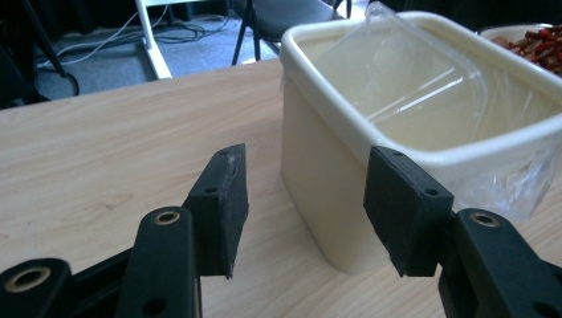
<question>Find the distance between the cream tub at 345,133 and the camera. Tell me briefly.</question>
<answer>The distance between the lens and the cream tub at 345,133 is 154 mm.</answer>
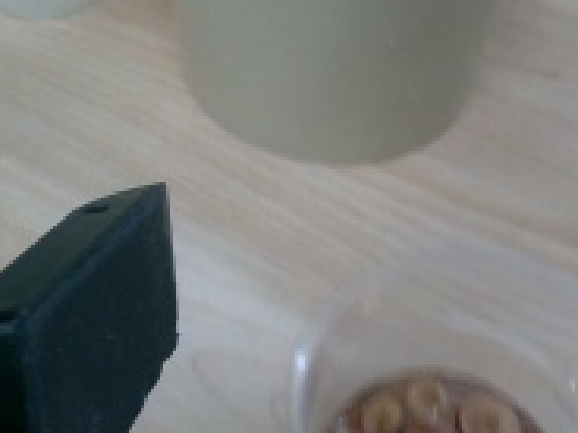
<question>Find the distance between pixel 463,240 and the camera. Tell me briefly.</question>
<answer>The distance between the lens and pixel 463,240 is 263 mm.</answer>
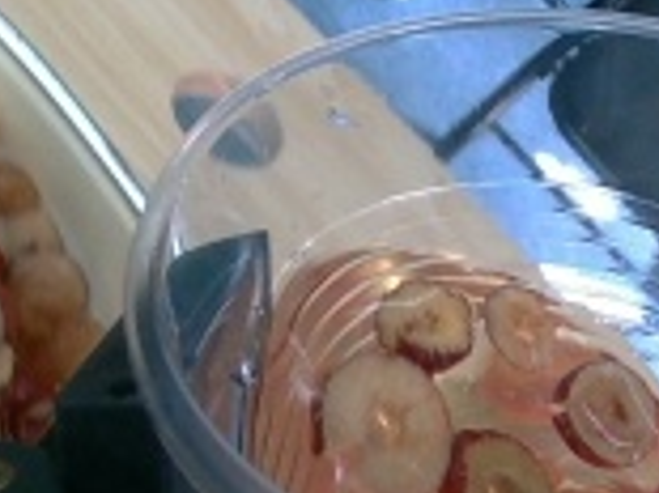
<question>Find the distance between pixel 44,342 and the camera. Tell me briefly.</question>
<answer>The distance between the lens and pixel 44,342 is 165 mm.</answer>
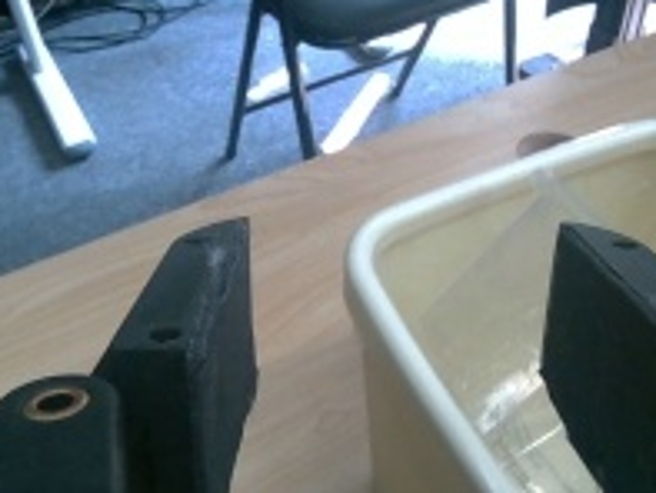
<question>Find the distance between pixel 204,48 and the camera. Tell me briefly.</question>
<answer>The distance between the lens and pixel 204,48 is 1875 mm.</answer>
